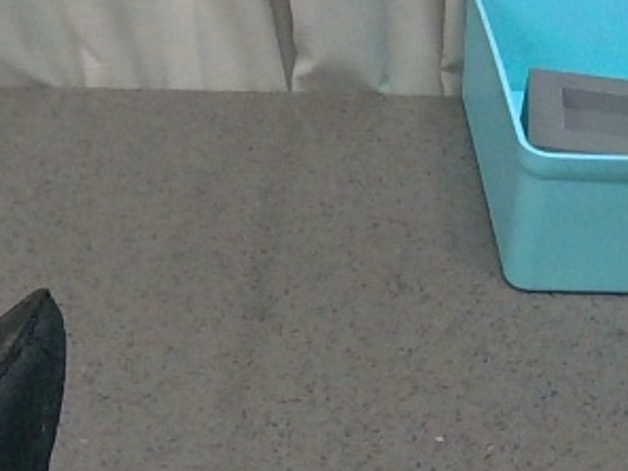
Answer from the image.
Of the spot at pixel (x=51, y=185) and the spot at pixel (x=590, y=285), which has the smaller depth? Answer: the spot at pixel (x=590, y=285)
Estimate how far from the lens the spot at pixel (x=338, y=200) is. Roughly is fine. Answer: 55cm
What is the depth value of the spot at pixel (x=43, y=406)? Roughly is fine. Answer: 9cm
